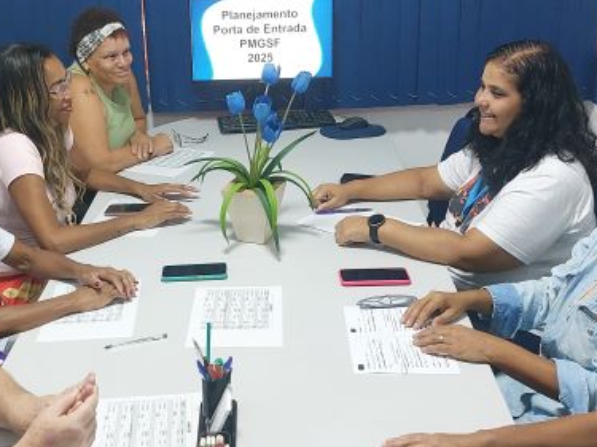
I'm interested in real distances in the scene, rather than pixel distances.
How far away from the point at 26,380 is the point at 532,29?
113 inches

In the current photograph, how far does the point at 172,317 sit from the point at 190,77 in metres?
2.03

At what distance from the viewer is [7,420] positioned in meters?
1.35

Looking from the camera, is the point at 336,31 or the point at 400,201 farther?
the point at 336,31

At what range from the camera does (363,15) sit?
357 centimetres

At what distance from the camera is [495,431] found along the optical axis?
1349 millimetres

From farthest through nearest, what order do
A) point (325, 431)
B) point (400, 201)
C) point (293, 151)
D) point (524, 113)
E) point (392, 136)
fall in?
point (392, 136) > point (293, 151) > point (400, 201) > point (524, 113) > point (325, 431)

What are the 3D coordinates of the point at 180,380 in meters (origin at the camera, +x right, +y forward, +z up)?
(-0.23, 1.53, -0.30)

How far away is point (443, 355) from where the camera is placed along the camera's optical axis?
64.2 inches

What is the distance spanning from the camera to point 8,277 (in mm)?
2224

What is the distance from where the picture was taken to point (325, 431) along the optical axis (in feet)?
4.57

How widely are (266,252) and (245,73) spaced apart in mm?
1607

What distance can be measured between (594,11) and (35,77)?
248cm

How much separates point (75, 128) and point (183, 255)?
98 centimetres

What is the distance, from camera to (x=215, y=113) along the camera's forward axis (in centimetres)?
373

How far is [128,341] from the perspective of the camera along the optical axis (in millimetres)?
1676

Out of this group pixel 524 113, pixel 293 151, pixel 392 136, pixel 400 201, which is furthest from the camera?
pixel 392 136

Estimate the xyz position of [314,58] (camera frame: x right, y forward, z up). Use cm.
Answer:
(7, 353, 72)

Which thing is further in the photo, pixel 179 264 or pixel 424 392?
pixel 179 264

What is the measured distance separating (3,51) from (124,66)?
0.73m

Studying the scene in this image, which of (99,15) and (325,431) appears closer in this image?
(325,431)

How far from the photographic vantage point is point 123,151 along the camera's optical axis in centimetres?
297

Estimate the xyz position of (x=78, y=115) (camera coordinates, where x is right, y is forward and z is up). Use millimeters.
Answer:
(-795, 2853, 391)
